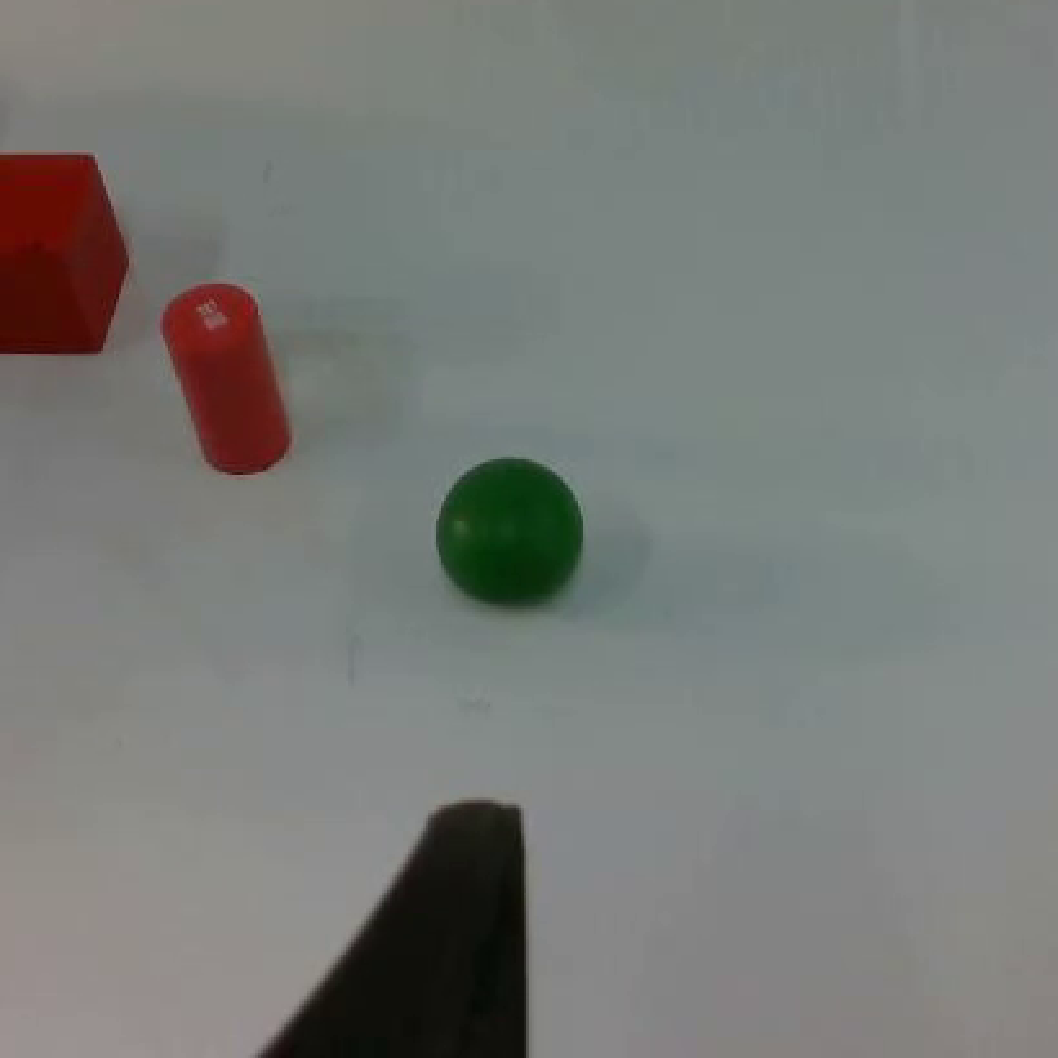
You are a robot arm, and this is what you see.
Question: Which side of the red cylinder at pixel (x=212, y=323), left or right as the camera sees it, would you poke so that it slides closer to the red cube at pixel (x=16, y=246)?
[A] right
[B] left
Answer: A

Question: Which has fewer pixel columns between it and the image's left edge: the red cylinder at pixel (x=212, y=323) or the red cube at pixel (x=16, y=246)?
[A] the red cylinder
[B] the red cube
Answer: B

